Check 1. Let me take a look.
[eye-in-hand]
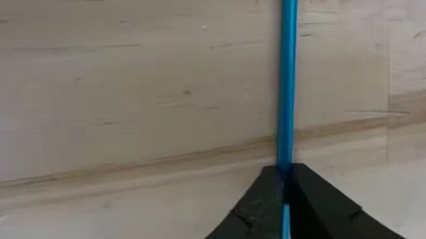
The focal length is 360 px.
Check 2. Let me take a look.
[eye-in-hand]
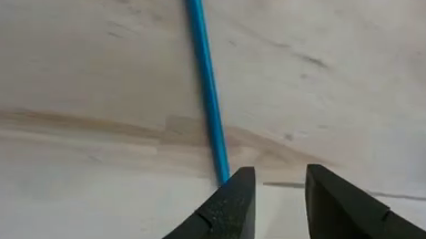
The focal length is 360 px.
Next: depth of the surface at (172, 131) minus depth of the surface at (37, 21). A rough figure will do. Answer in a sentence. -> Measured from the camera, the surface at (172, 131) sits behind the surface at (37, 21) by 28 mm.
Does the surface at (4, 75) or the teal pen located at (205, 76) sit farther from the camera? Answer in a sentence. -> Seen from the camera, of the surface at (4, 75) and the teal pen located at (205, 76) the further one is the teal pen located at (205, 76).
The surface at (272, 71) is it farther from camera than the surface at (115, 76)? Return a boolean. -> true
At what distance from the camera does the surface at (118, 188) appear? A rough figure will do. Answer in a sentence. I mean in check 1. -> In camera coordinates, the surface at (118, 188) has a depth of 106 mm.
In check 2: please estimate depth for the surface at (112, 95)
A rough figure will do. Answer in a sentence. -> Looking through the camera, the surface at (112, 95) is about 115 mm away.
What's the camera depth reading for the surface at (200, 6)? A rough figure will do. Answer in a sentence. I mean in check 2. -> The photo places the surface at (200, 6) at a depth of 113 mm.
